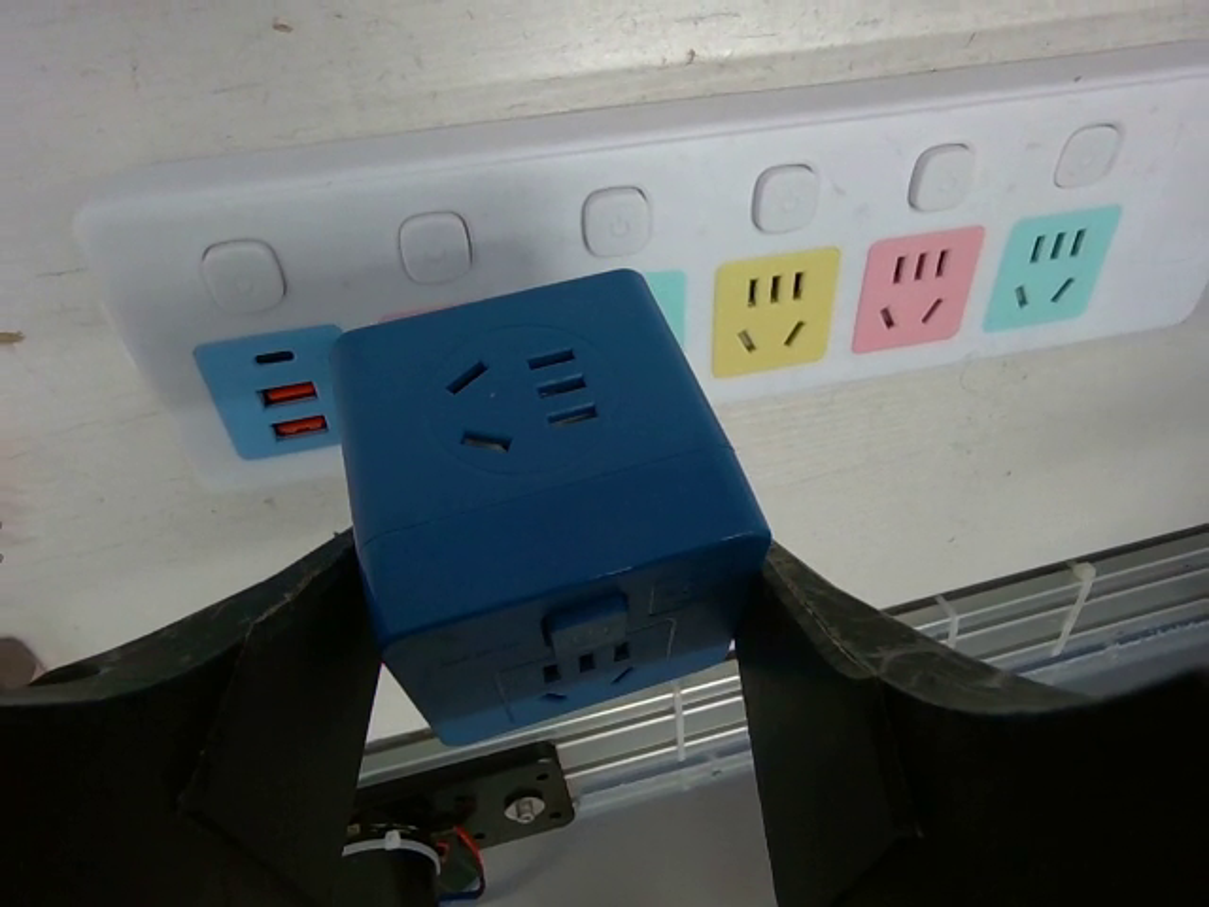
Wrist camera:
Prompt: how wide would u say the blue cube plug located at <560, 528> is
Response: 57 mm.

Prompt: Between the white power strip located at <769, 208> and the blue cube plug located at <560, 528>, what's the distance?
Response: 111 mm.

Prompt: Tell me how far into the scene the blue cube plug located at <560, 528> sits, measured from the camera.
Response: 107 mm.

